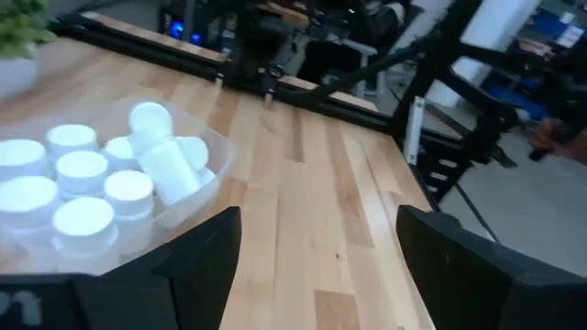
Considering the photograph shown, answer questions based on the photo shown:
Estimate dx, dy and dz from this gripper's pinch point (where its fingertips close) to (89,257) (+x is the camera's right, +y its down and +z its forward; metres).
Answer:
(-0.155, 0.044, 0.098)

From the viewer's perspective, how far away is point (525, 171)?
3482mm

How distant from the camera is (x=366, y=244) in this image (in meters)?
0.39

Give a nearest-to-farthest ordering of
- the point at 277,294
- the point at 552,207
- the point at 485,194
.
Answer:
the point at 277,294 → the point at 485,194 → the point at 552,207

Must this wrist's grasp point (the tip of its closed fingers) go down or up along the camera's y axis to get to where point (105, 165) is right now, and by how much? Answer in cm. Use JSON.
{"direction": "up", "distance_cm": 2.1}

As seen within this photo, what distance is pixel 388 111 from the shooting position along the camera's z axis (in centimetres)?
77.5

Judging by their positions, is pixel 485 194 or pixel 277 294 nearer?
pixel 277 294

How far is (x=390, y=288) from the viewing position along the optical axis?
1.126 ft

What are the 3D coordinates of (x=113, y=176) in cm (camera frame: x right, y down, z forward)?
(-14.9, 0.7, 24.1)

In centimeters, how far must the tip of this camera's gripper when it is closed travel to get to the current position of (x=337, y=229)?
29.4

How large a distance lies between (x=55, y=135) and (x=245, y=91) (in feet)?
1.38

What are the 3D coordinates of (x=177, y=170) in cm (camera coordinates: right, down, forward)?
(-10.5, 0.2, 26.3)

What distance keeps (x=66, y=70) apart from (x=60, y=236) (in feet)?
1.35

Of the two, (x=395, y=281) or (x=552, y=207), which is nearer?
(x=395, y=281)

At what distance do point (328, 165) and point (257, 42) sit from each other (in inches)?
11.19

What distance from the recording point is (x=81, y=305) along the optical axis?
1.45 inches

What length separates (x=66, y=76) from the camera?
18.35 inches

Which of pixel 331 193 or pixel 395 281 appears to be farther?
pixel 331 193

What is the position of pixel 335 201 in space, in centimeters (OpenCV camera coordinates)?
(5.8, 4.9, 44.1)

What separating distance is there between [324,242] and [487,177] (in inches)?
129.75

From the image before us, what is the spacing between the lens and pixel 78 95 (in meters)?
0.44

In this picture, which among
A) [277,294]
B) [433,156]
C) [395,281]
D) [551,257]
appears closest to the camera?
[277,294]

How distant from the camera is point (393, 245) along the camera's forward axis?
0.41m

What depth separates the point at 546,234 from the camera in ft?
8.09

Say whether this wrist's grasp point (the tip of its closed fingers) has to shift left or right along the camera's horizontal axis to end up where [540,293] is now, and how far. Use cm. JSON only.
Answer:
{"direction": "right", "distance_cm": 3.2}

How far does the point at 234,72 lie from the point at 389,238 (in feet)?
1.46

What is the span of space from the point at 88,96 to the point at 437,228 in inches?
20.38
